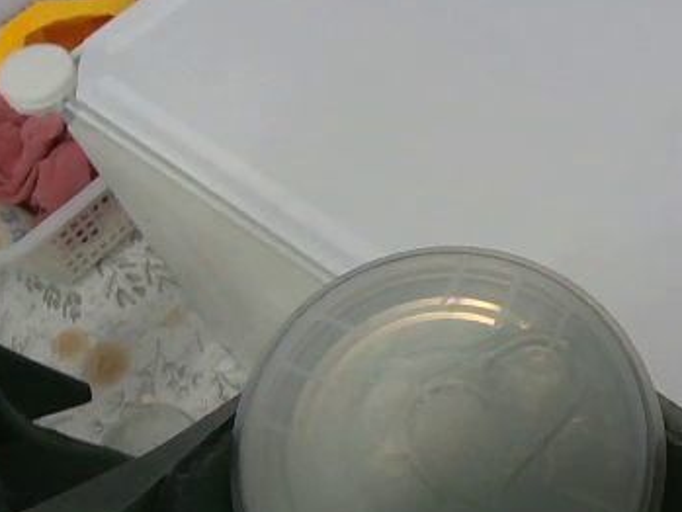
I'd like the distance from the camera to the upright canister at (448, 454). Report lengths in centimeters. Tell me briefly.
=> 10.6 centimetres, roughly.
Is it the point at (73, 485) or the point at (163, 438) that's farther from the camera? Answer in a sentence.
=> It would be the point at (163, 438).
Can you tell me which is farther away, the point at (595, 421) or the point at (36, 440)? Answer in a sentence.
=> It's the point at (36, 440).
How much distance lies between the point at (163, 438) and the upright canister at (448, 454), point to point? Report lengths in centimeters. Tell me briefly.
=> Close to 54.6 centimetres.
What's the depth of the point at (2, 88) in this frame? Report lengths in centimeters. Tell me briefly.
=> 38.2 centimetres, roughly.
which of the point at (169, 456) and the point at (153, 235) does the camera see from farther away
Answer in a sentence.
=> It's the point at (153, 235).
